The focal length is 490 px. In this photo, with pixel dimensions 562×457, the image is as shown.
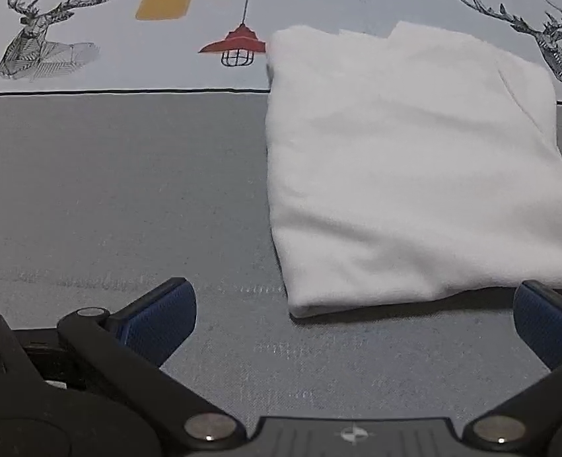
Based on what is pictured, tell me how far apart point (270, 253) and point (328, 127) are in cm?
10.0

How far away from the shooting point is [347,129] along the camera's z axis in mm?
345

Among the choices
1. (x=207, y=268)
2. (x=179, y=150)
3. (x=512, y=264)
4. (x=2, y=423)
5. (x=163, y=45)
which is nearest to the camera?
(x=2, y=423)

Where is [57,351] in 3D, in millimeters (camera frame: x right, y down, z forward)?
(-46, 25, 90)

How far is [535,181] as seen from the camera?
0.306 metres

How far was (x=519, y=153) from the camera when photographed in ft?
1.051

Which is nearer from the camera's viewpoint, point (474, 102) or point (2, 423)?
point (2, 423)

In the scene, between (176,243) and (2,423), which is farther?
(176,243)

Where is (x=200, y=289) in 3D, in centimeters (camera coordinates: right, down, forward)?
(-5.3, 4.0, 31.7)

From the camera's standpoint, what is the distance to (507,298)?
0.305 meters

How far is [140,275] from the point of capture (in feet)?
1.056

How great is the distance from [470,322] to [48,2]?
593mm

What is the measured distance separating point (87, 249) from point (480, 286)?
0.266m

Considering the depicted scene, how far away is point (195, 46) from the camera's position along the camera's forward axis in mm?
472

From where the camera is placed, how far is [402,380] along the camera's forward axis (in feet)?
0.914

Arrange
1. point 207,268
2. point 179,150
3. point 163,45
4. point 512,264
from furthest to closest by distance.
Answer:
point 163,45 > point 179,150 > point 207,268 > point 512,264

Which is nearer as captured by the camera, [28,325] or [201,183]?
[28,325]

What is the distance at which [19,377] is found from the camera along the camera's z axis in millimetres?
72

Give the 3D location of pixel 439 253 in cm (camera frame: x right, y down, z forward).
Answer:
(9.6, 1.6, 28.8)

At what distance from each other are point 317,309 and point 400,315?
2.13 inches

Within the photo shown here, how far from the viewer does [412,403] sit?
0.885 feet

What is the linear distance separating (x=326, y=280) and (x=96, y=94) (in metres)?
0.288

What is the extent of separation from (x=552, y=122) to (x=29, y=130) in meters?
0.449
